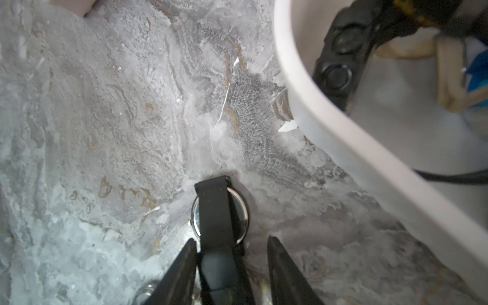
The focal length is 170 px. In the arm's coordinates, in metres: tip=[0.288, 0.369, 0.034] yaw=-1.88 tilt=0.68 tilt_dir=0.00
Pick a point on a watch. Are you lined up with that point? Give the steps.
Watch: at (219, 211)
Spot straight below the gripper: (235, 247)
Gap right in the image ≈ -0.010 m
Gap up in the image ≈ 0.018 m
Image right, in the arm's axes = (cos(yaw), sin(yaw)) = (cos(-1.88), sin(-1.88)) = (-0.304, -0.953)
Image up, in the arm's axes = (-sin(yaw), cos(yaw)) = (0.953, -0.304)
Move = gap right · image right + gap up · image up = -0.010 · (-0.304, -0.953) + 0.018 · (0.953, -0.304) = (0.020, 0.004) m
Target = tip + move = (0.288, 0.369) + (0.020, 0.004) = (0.308, 0.373) m
Length of the move = √(0.020² + 0.004²) = 0.02040 m
Lined up (within 0.02 m)? 0.02040 ≥ 0.02, so no
